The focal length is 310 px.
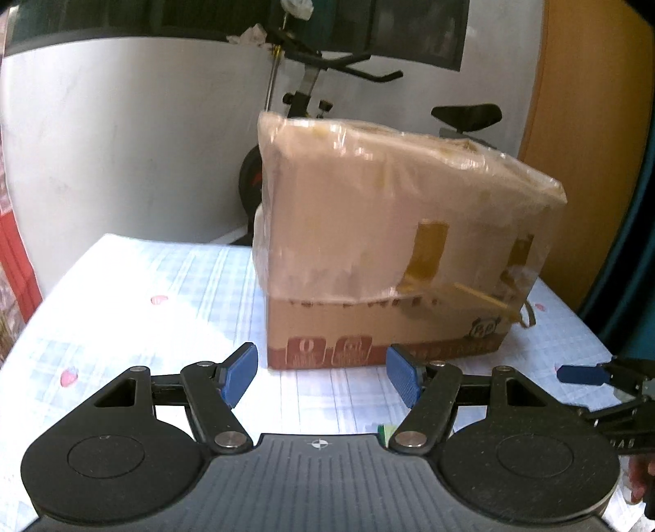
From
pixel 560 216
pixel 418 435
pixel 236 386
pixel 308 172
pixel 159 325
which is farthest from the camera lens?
pixel 159 325

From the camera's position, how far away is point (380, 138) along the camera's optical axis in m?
0.19

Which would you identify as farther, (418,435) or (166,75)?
(166,75)

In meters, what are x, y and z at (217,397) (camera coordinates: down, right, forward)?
(0.034, -0.029, 0.075)

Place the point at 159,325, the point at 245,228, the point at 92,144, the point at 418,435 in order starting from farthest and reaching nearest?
the point at 245,228, the point at 92,144, the point at 159,325, the point at 418,435

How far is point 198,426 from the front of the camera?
6.5cm

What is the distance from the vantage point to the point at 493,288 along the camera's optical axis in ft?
0.91

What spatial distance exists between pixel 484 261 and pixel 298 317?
0.18 metres

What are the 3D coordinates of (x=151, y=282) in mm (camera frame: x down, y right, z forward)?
(13, -248, 392)

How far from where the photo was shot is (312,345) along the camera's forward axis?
0.917 feet

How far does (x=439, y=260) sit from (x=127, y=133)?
3.675 feet

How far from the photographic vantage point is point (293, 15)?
1.16 m

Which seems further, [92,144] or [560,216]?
[92,144]

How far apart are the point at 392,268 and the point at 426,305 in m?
0.06

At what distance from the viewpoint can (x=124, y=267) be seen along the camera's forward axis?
413mm

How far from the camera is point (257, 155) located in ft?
4.18

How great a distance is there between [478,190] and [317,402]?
23.6 cm

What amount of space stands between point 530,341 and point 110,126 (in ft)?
4.20

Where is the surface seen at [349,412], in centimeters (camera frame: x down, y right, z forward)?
(13.3, 2.5, 27.0)

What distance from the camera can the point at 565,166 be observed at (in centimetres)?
49.1

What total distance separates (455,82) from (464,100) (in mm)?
85

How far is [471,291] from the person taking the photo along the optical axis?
27.3 cm

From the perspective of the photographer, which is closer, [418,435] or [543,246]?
[418,435]
